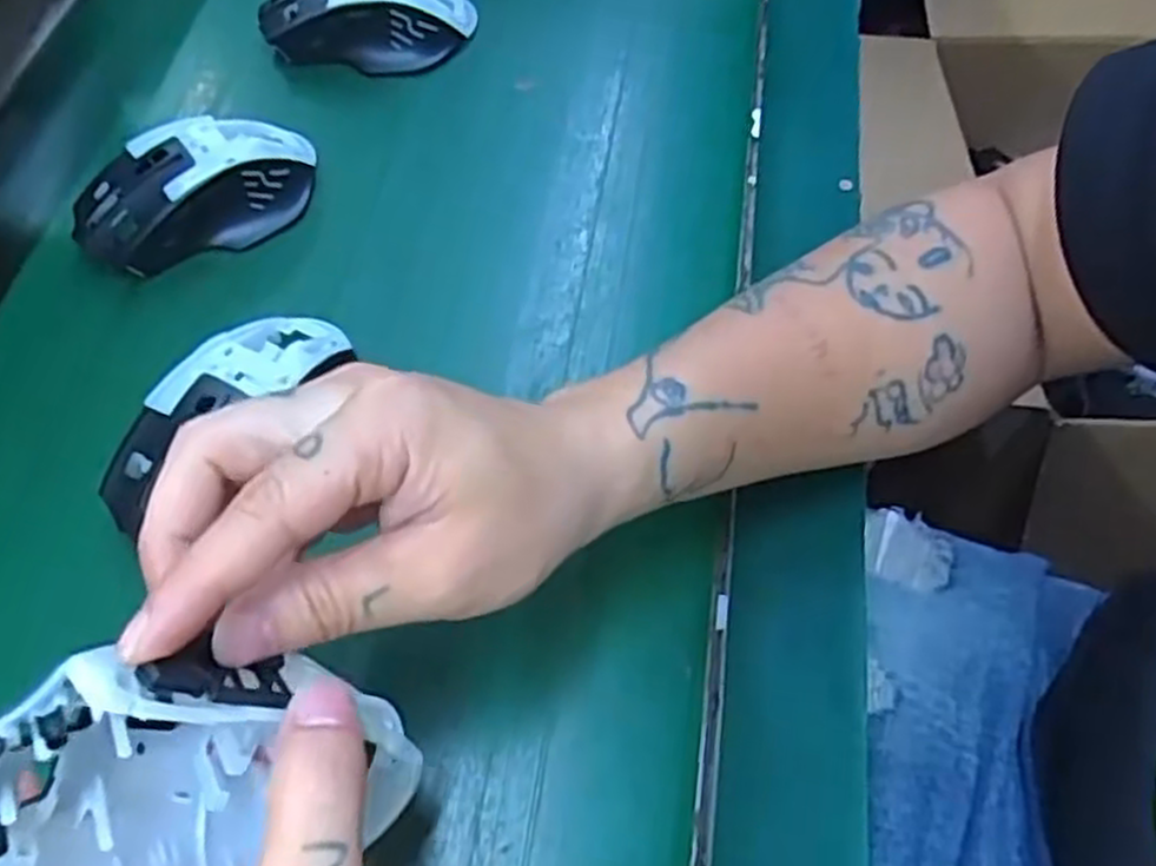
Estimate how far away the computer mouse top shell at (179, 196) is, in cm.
43.2
